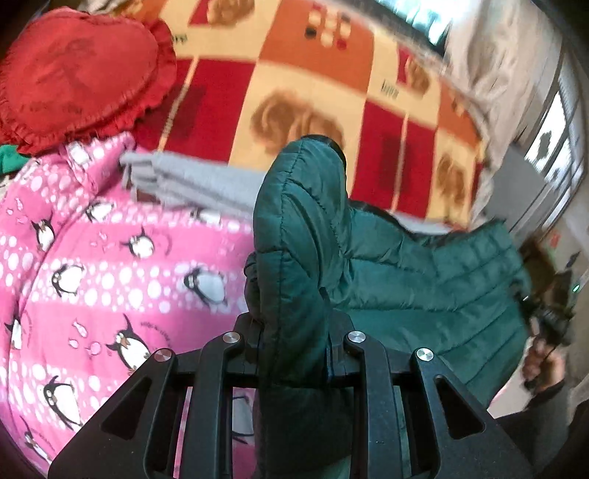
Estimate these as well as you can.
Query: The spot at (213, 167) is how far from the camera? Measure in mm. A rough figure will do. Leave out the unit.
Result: 342
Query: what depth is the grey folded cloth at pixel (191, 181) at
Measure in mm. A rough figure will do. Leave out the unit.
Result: 305
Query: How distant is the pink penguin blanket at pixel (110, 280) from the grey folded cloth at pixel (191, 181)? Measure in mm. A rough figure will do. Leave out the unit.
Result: 183
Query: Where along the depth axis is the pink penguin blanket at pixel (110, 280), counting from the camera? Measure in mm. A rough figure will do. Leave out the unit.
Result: 191
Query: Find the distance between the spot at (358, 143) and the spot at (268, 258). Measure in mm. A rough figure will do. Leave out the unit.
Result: 459
